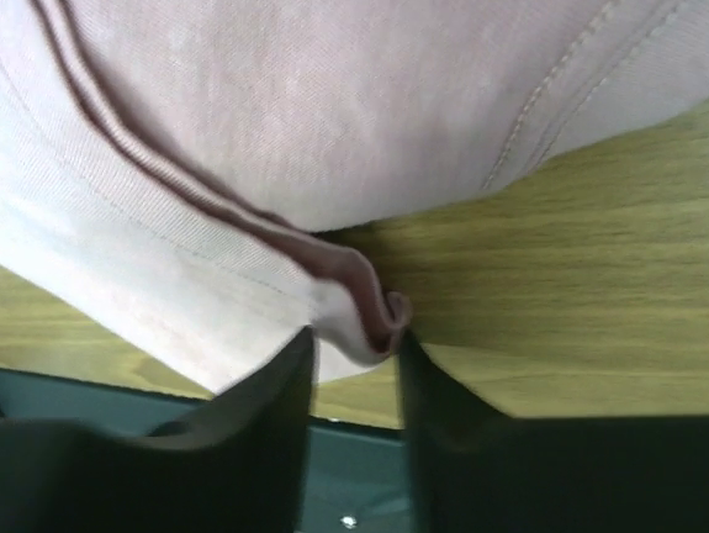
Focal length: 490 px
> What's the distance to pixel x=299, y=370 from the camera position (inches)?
The depth is 4.3in.
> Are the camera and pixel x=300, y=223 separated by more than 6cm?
yes
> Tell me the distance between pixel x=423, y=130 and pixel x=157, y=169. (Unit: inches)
Around 2.1in, point to point.
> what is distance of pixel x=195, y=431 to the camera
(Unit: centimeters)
Roughly 7.3cm from the viewpoint.
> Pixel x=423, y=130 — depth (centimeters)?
About 7.9cm.
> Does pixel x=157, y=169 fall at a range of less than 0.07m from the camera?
no
